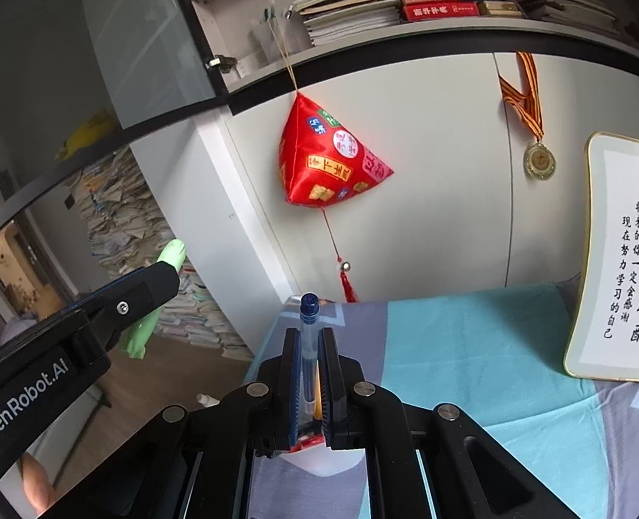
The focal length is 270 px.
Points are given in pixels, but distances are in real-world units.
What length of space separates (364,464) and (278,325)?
244mm

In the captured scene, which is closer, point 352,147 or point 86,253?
point 352,147

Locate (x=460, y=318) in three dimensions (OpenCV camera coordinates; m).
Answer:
(0.176, 0.072, 0.306)

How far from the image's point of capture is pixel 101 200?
82.8 cm

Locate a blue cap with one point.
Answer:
[310, 304]

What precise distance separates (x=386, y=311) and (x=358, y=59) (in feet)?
1.337

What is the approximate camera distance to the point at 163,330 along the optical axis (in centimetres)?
128.7

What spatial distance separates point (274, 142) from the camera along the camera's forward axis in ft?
1.607

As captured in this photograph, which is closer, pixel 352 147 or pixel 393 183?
pixel 352 147

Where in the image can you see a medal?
(540, 161)

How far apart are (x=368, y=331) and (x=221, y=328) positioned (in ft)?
2.636

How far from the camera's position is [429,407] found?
0.229 metres

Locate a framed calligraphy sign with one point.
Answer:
(622, 264)

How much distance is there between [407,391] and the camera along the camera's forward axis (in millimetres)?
254

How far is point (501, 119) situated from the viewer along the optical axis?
344 millimetres

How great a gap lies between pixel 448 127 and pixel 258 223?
43.9cm

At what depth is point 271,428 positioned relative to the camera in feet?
0.218

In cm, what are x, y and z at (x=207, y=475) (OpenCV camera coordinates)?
(-2.3, 4.6, 4.2)

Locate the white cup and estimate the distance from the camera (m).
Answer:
(328, 462), 0.180 m

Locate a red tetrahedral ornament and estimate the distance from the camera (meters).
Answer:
(328, 161), 0.368 meters

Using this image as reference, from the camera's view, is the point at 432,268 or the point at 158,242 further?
the point at 158,242

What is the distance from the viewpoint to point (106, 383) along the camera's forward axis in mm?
1118
